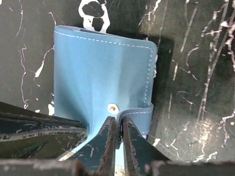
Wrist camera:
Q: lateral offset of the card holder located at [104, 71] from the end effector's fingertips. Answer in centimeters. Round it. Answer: 1 to the left
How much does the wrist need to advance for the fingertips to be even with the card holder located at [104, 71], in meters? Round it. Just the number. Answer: 0.03
